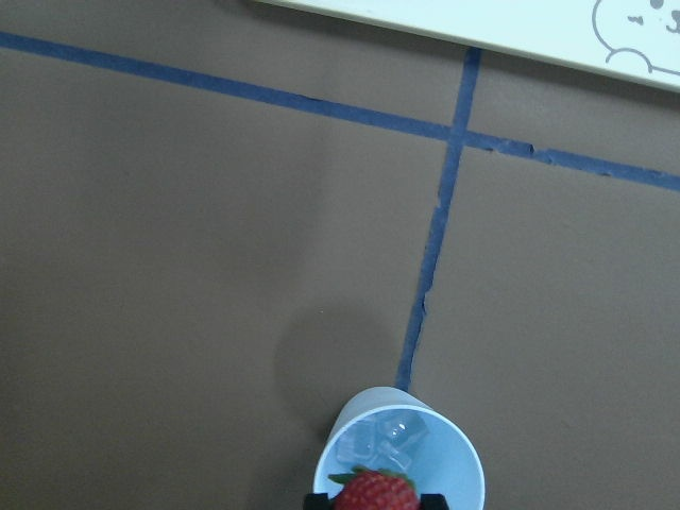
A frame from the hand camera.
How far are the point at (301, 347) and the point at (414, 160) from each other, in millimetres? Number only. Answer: 137
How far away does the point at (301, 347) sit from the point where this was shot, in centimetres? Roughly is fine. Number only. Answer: 31
